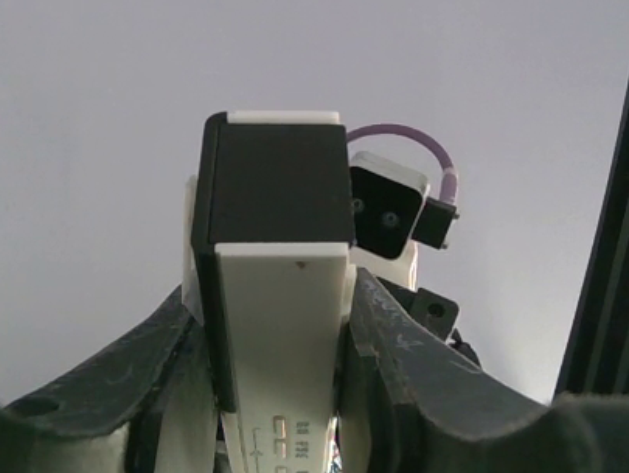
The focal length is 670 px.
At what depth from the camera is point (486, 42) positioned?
827 mm

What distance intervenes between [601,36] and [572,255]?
30.6 cm

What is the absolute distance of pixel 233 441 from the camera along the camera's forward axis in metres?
0.135

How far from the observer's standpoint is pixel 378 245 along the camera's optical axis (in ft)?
1.083

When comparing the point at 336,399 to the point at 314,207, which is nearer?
the point at 314,207

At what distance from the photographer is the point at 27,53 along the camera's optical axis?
72.3 cm

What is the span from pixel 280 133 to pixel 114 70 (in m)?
0.706

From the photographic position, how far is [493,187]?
0.901m

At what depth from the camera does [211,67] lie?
77.5 cm

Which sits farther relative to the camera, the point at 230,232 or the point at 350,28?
the point at 350,28

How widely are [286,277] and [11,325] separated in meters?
0.830

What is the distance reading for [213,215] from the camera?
95 millimetres

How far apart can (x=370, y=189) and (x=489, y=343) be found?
719 millimetres

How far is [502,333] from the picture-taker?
3.234ft

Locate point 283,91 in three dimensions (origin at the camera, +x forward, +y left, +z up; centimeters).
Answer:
(80.2, 3.8, 17.7)

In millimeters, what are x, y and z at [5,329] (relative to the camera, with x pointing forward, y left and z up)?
(829, 386, -115)

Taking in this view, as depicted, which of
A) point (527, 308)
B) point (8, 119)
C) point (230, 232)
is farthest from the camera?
point (527, 308)
